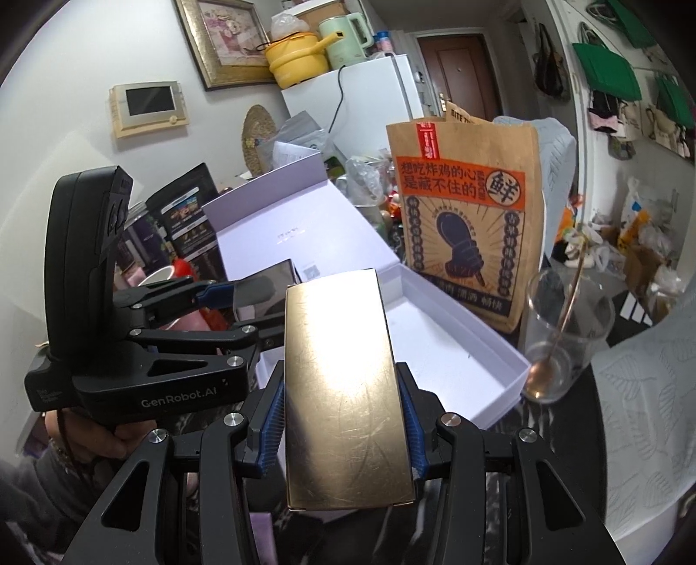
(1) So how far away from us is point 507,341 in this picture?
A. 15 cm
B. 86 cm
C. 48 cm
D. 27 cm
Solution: D.
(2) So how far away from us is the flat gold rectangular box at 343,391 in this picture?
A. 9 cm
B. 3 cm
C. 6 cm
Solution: A.
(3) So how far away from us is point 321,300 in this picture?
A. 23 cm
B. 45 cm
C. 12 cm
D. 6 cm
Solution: C.
